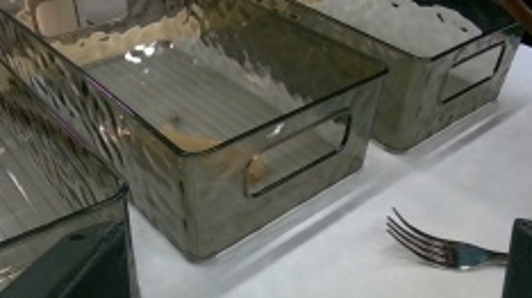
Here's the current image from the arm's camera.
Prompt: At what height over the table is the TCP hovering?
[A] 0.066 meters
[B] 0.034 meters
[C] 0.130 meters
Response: [C] 0.130 meters

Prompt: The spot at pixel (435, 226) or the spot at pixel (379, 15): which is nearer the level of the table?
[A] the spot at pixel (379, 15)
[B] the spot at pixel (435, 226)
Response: [B] the spot at pixel (435, 226)

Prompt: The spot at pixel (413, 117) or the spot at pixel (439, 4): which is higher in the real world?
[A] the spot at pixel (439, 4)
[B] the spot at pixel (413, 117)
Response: [A] the spot at pixel (439, 4)

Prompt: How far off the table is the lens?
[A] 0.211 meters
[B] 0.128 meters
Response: [A] 0.211 meters

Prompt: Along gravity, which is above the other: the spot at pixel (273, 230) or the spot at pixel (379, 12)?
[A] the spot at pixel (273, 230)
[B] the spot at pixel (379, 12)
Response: [B] the spot at pixel (379, 12)

